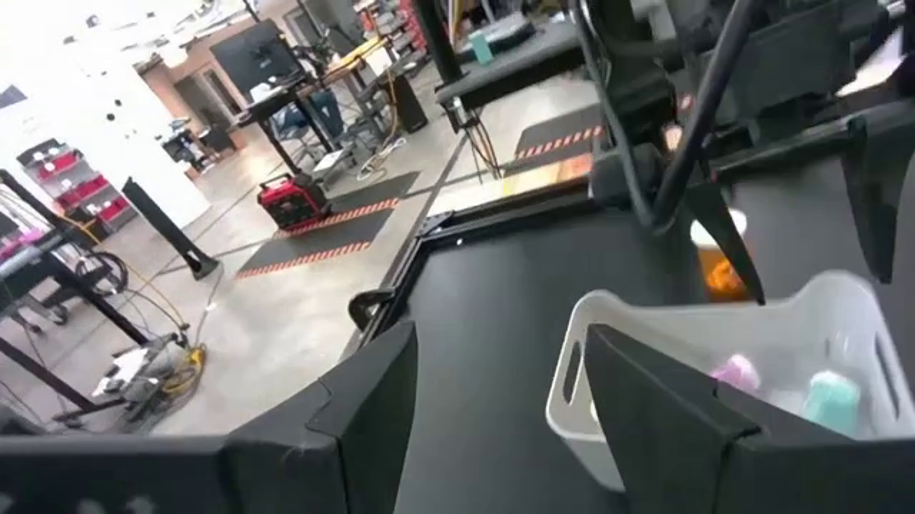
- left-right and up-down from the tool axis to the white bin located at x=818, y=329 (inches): 9.7 right; 4.1 down
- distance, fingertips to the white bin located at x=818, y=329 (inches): 13.1
